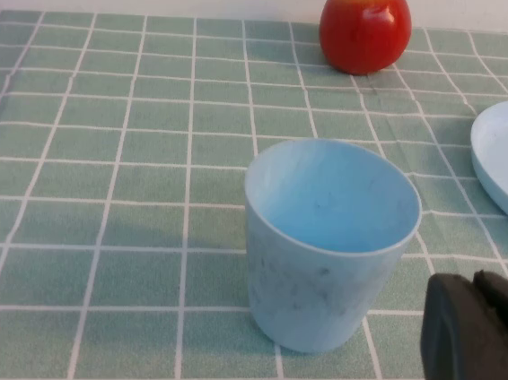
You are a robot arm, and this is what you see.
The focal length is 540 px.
The camera sees the cup at a depth of 27.5cm.
The camera sees the apple at a depth of 45.3cm.
The cup is roughly 6.7cm across.
Judging from the image, the cup is about 9.9cm long.
